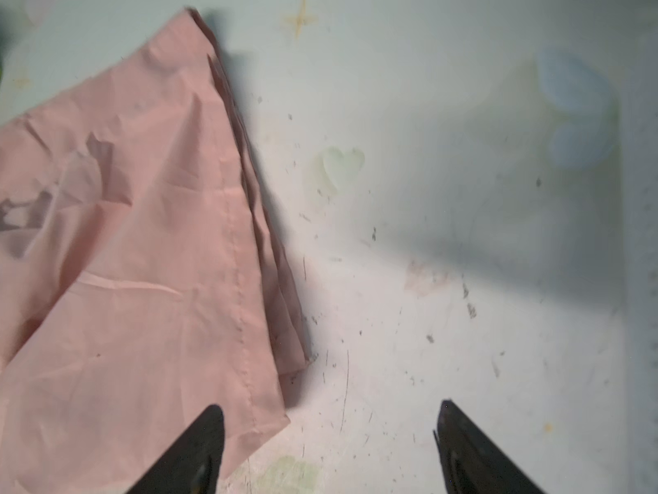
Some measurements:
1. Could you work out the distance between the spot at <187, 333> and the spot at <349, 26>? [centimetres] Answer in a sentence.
The distance separating the spot at <187, 333> and the spot at <349, 26> is roughly 26.6 centimetres.
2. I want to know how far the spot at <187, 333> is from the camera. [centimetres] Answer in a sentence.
The estimated depth of the spot at <187, 333> from the camera is 19.3 centimetres.
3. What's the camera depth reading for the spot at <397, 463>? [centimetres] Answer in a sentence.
The spot at <397, 463> lies at roughly 18.1 centimetres from the camera.
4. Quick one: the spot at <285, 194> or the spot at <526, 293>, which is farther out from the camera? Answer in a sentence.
Of the two, the spot at <526, 293> and the spot at <285, 194>, the farther is the spot at <285, 194>.
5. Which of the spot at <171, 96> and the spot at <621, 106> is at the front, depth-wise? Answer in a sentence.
In the comparison between the spot at <171, 96> and the spot at <621, 106>, the closer to the camera is the spot at <621, 106>.
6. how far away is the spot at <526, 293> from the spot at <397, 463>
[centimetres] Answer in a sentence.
The direct distance between the spot at <397, 463> and the spot at <526, 293> works out to 13.6 centimetres.
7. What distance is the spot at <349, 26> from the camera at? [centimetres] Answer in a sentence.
From the lens, the spot at <349, 26> is about 24.4 centimetres away.
